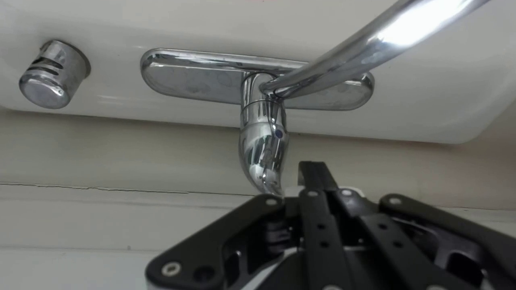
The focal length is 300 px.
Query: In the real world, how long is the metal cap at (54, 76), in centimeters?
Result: 6.9 centimeters
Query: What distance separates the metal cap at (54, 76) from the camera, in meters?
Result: 0.277 meters
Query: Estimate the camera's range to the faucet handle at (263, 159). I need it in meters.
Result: 0.240 meters
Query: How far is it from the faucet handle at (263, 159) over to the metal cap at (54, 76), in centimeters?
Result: 21.3 centimeters
